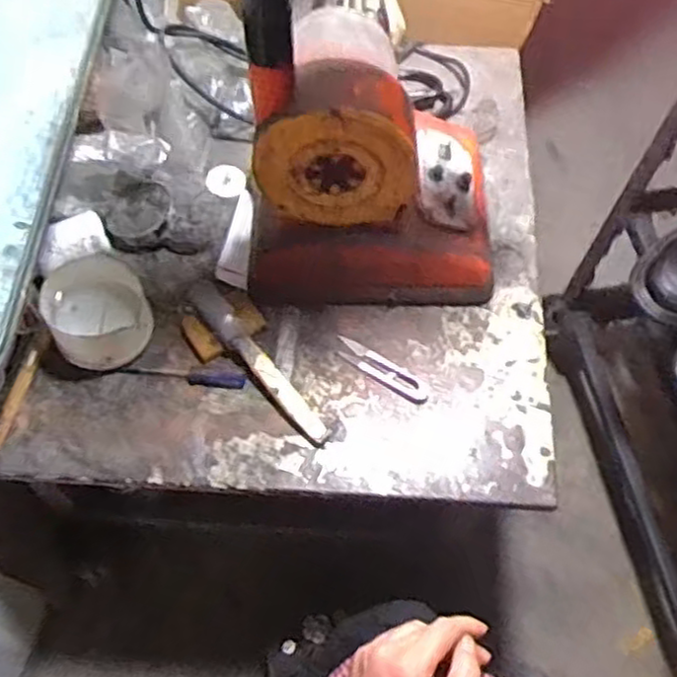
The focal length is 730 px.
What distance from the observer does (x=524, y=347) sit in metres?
0.700

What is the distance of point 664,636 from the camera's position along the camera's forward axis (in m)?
0.942

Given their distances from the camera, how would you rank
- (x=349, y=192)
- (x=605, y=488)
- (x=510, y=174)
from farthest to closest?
1. (x=605, y=488)
2. (x=510, y=174)
3. (x=349, y=192)

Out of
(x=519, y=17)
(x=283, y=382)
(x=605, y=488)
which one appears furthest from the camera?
(x=605, y=488)

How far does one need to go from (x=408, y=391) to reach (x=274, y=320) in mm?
149

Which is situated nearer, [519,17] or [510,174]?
[510,174]

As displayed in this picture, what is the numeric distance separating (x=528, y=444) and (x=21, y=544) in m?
0.627

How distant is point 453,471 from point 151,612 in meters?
0.514

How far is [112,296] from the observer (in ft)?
2.276

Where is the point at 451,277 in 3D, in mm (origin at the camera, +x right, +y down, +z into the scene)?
(109, -58, 696)

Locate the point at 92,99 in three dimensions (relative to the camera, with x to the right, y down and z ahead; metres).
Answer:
(-0.239, -0.233, 0.705)

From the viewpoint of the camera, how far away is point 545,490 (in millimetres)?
643

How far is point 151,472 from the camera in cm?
63.7

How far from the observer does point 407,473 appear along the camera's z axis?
0.639 m

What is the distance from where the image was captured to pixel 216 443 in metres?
0.655

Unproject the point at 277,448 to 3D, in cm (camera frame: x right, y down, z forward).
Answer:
(-5.5, 9.9, 65.2)

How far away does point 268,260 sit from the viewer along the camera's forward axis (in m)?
0.703

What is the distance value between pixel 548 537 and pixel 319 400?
1.601ft

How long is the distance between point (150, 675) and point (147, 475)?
17.17 inches

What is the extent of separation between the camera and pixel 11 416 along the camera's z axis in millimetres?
651

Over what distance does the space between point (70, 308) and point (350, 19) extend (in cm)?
36.0

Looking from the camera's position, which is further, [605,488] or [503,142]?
[605,488]

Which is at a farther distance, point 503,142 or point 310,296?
point 503,142
